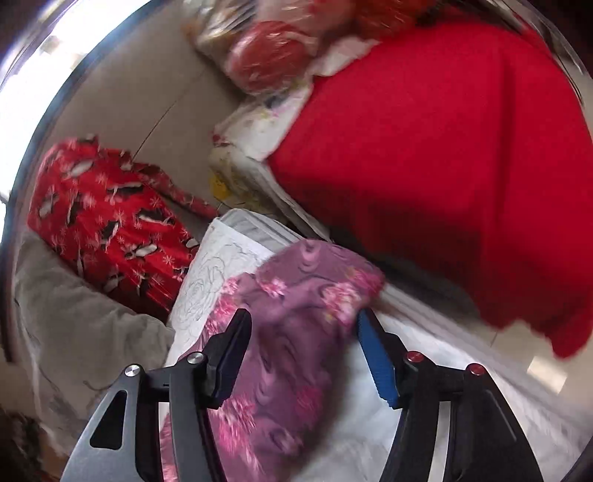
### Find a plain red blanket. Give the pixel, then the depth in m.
x=445, y=148, 0.122m

